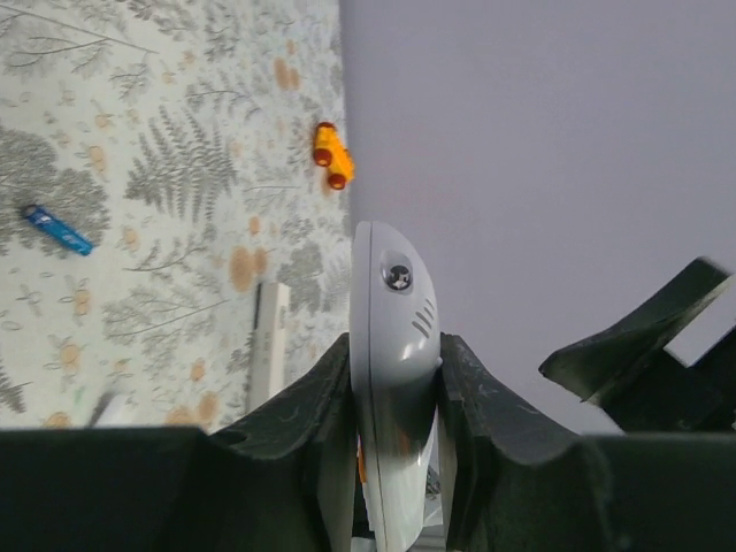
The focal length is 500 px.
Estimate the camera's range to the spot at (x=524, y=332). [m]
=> 0.826
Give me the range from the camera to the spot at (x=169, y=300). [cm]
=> 41.3
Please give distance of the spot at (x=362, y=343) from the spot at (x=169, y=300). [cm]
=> 34.6
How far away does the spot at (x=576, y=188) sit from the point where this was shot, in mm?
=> 784
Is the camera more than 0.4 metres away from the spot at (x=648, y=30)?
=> yes
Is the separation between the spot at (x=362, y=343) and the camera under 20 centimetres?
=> yes
